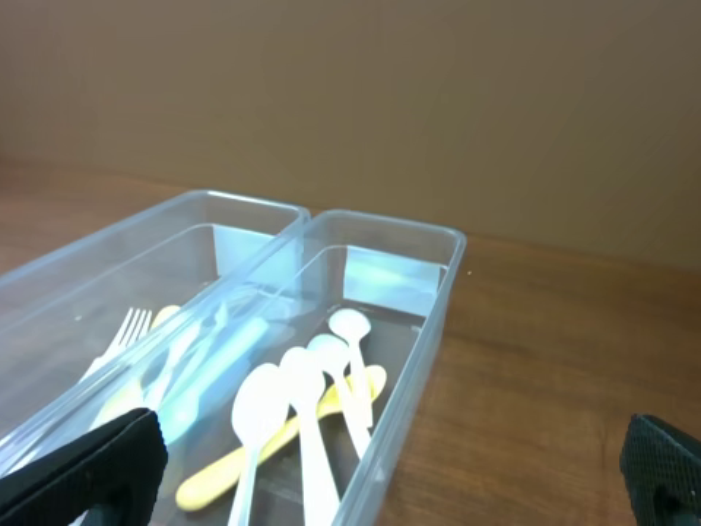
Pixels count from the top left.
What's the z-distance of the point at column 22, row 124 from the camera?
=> 84.1 centimetres
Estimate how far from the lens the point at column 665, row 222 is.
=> 52.3 centimetres
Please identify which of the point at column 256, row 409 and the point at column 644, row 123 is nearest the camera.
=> the point at column 256, row 409
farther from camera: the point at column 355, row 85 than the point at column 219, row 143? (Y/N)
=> N
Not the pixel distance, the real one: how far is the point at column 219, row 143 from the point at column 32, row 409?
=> 45.4 centimetres
